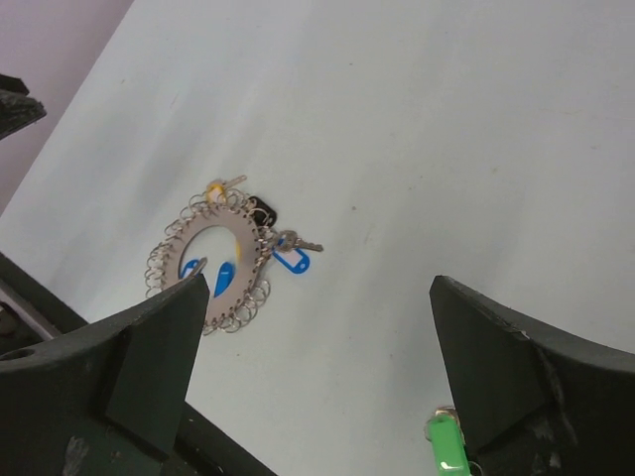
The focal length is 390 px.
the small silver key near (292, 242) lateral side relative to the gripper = left
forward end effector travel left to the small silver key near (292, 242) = 170 millimeters
